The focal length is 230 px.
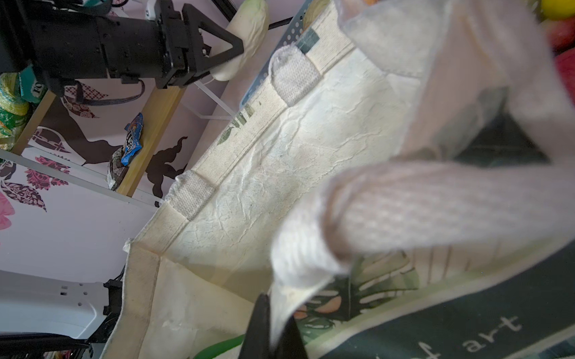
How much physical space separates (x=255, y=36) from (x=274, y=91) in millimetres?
158

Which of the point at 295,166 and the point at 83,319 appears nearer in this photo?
the point at 295,166

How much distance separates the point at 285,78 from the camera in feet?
0.59

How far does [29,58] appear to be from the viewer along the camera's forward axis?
0.618 ft

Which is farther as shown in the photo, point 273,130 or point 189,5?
point 189,5

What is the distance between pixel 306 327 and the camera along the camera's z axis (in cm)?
10.8

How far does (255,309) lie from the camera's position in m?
0.08

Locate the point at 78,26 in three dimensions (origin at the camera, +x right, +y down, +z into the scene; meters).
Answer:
(-0.199, -0.136, 0.198)

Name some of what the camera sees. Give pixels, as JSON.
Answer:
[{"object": "dark green lettered band", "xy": [457, 319]}, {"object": "glossy green vegetable", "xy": [215, 350]}]

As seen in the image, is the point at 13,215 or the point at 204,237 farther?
the point at 13,215

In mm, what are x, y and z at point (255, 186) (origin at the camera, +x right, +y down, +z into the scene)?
(-35, 6, 238)

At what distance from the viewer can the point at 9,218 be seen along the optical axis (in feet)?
1.55

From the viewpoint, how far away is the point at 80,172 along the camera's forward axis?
0.54 meters

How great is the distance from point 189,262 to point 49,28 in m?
0.24

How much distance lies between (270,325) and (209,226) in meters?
0.19

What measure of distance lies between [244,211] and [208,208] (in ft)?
0.13

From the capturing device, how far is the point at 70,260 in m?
0.57

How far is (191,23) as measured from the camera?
245mm
